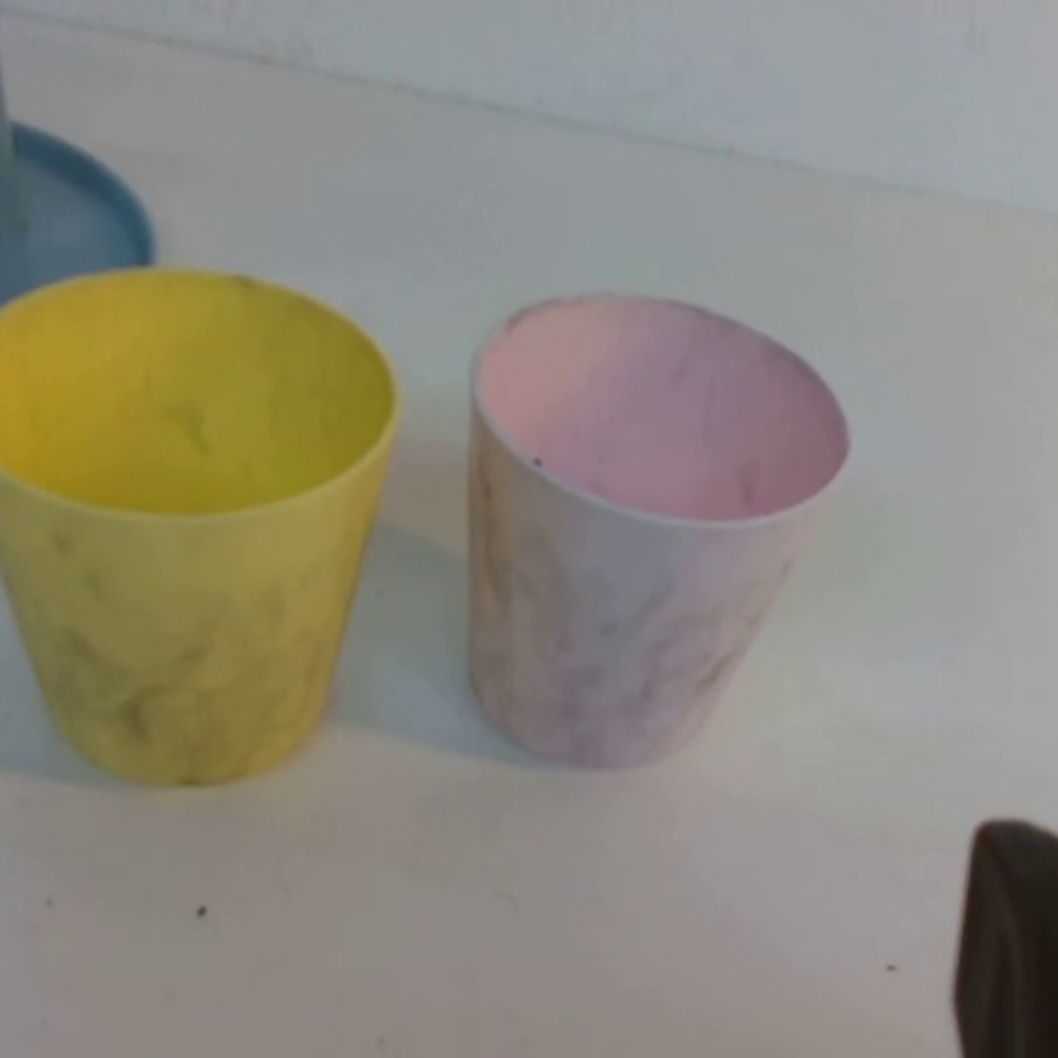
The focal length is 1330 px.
To carry something from the pink cup at (660, 450) over to the yellow cup at (175, 435), which direction in the camera image does the arm travel, left or right?
A. right B. left
-> B
After a 90-degree clockwise rotation of the image, is the yellow cup at (175, 435) positioned below or above the pink cup at (660, 450)?
A. above B. below
-> A
